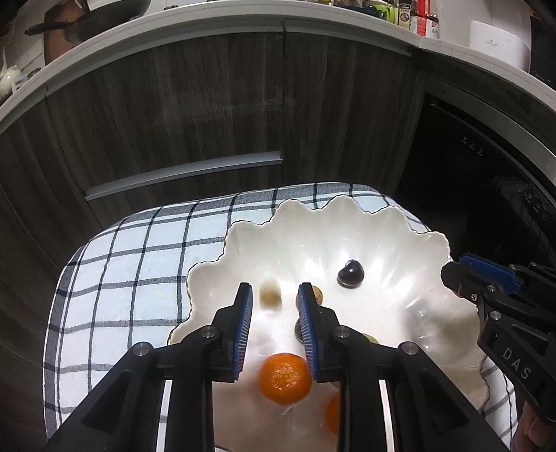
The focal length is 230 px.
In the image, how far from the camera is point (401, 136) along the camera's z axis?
592 millimetres

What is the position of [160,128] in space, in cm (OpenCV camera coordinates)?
(-27.0, -22.8, 43.7)

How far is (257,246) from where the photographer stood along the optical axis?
0.741 ft

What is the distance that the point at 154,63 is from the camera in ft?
1.069

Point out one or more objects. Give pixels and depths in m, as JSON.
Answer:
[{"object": "checked cloth", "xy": [130, 262], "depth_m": 0.253}]

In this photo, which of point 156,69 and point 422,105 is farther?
point 422,105

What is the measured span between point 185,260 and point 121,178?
1.365ft

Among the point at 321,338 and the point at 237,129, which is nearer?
the point at 321,338

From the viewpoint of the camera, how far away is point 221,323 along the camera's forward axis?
0.084 m

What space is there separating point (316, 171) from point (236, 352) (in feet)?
2.021

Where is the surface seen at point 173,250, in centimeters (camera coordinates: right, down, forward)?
(-13.5, 3.1, 27.0)

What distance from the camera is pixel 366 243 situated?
0.801 feet

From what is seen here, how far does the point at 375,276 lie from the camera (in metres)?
0.237

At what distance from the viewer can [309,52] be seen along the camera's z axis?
388 millimetres

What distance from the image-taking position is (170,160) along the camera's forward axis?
1.649 ft

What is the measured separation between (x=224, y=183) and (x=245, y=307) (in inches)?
20.90

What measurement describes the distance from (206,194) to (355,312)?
50.7cm

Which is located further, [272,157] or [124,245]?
[272,157]
